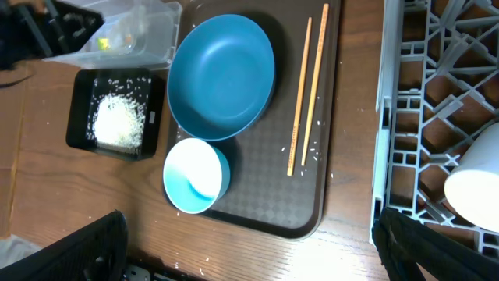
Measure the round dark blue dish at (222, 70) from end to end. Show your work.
Physical size ~ 19.7 cm
Opposite edges: (221, 16), (221, 139)
Size in the image = 139 - 16 = 123 px
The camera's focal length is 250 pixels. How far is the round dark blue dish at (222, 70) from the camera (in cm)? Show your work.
Depth = focal length * physical size / size in the image = 250 * 19.7 / 123 = 40.0 cm
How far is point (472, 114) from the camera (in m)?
0.280
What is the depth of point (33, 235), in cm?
70.6
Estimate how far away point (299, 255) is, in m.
0.361
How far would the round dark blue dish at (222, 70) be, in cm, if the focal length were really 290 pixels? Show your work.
Depth = focal length * physical size / size in the image = 290 * 19.7 / 123 = 46.4 cm
